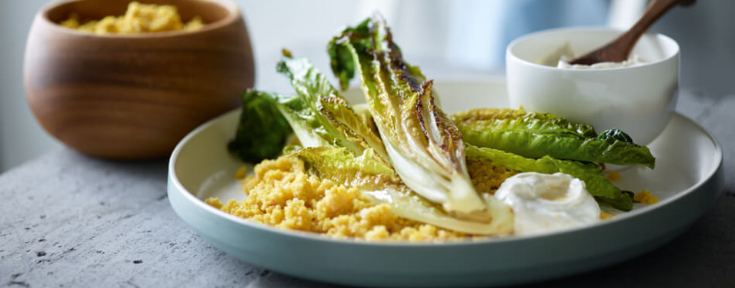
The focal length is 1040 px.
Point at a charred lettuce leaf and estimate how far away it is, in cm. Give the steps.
Pixel: (411, 123)
Opposite edges: (347, 29), (494, 233)
Apparent size = sqrt((494 - 347)**2 + (233 - 29)**2) = 251 px
Physical size ~ 13.6 cm
Distance = focal length * physical size / apparent size = 1040 * 13.6 / 251 = 56.4 cm
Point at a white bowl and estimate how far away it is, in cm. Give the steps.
Pixel: (597, 86)
Opposite edges: (507, 68), (676, 94)
Apparent size = sqrt((676 - 507)**2 + (94 - 68)**2) = 171 px
Physical size ~ 9.7 cm
Distance = focal length * physical size / apparent size = 1040 * 9.7 / 171 = 59.0 cm
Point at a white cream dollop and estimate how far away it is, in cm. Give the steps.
Pixel: (548, 202)
Opposite edges: (494, 196), (599, 209)
Apparent size = sqrt((599 - 494)**2 + (209 - 196)**2) = 106 px
Physical size ~ 5.1 cm
Distance = focal length * physical size / apparent size = 1040 * 5.1 / 106 = 50.0 cm
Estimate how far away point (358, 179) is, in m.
0.548
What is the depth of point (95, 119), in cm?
64.7
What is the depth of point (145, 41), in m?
0.636
